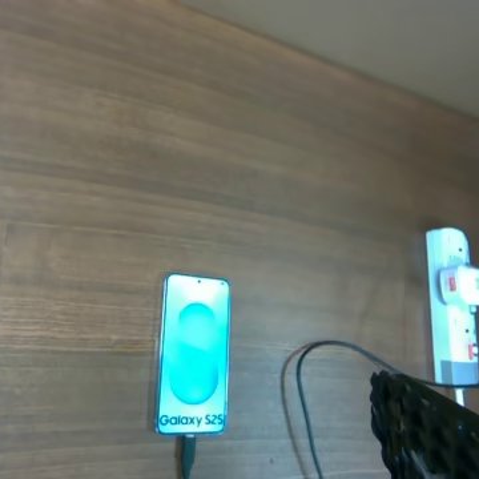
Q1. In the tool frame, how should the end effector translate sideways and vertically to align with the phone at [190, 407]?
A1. Go 0.8 cm right and 23.9 cm down.

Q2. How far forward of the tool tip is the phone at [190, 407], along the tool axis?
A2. Around 21.7 cm forward.

